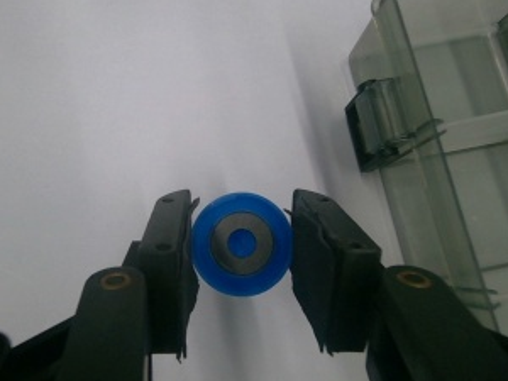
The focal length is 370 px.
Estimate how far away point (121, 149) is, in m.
0.147
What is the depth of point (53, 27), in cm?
15.7
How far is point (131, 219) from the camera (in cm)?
14.2
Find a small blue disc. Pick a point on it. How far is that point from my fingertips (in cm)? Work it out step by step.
Where the fingertips would meet: pixel (238, 217), depth ≈ 11.2 cm
Small blue disc: pixel (241, 227), depth ≈ 8.8 cm
Ahead = object depth − fingertip depth = 8.8 − 11.2 = -2.4 cm
Right of the fingertips ≈ -0.1 cm
Down from the fingertips ≈ 0.1 cm
Distance = √(ahead² + right² + down²) = √((-2.4)² + (-0.1)² + 0.1²) = 2.4 cm
